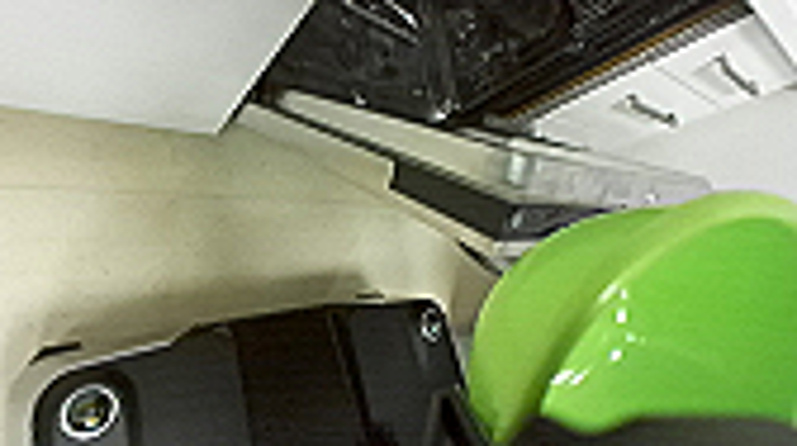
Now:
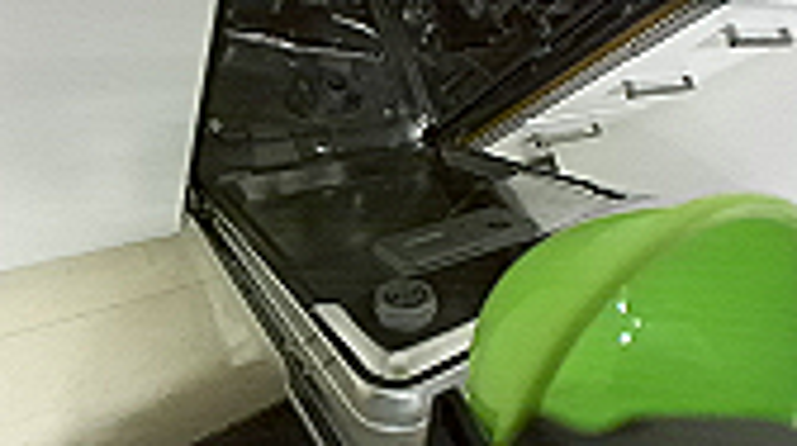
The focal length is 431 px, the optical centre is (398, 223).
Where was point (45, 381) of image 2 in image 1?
[45, 243]
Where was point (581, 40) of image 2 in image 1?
[611, 41]
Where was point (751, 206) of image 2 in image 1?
on the gripper
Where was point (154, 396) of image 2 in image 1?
[150, 288]
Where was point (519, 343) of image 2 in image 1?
on the gripper
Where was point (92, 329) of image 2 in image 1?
[104, 207]
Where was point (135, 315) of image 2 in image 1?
[149, 206]
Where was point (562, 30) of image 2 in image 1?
[596, 32]
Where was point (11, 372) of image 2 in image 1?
[14, 224]
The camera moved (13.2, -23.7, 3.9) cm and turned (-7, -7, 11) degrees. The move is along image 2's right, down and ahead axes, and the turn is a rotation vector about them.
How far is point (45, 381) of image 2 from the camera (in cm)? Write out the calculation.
Match in image 1: (45, 243)
Lens distortion: small
Corrected for the turn = (45, 243) rotated by (7, 7, -11) degrees = (131, 247)
Disparity in y = 247 - 381 = -134 px
Pixels from centre = 247 - 223 = 24 px
Depth = (focal length · move down - pixels from centre · move ahead) / disparity = (431 · (-23.7) - 24 · 3.9) / (-134) = (-10214.7 - 93.6) / (-134) = -10308.3 / (-134) = 76.9 cm
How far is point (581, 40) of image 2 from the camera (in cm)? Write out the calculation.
Match in image 1: (611, 41)
Lens distortion: small
Corrected for the turn = (611, 41) rotated by (7, 7, -11) degrees = (648, -90)
Disparity in y = -90 - 40 = -130 px
Pixels from centre = -90 - 223 = -313 px
Depth = (focal length · move down - pixels from centre · move ahead) / disparity = (431 · (-23.7) - (-313) · 3.9) / (-130) = (-10214.7 - (-1220.7)) / (-130) = -8994 / (-130) = 69.2 cm
